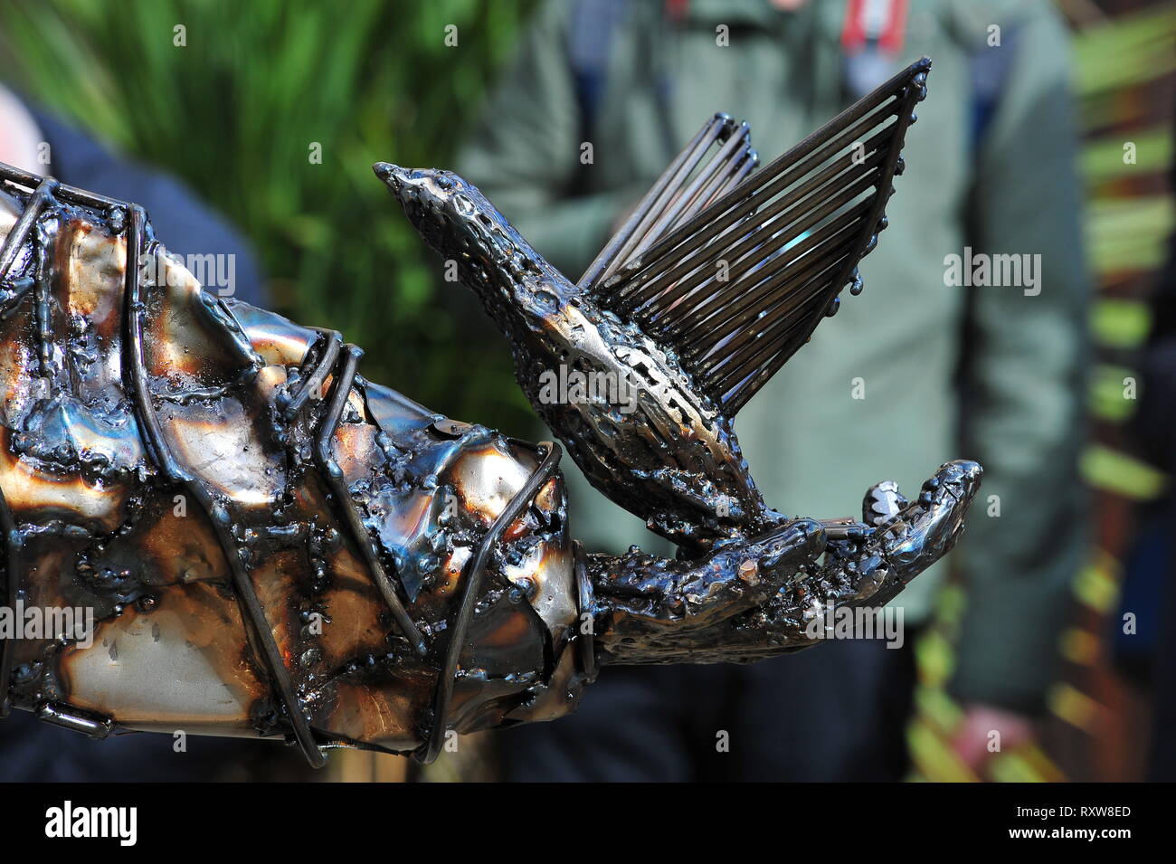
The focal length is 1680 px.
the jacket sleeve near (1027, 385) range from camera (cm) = 147.8
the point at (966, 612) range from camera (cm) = 153.5
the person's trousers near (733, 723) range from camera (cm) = 150.0
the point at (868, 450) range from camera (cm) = 146.6
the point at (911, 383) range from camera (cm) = 147.6
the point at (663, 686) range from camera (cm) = 151.1
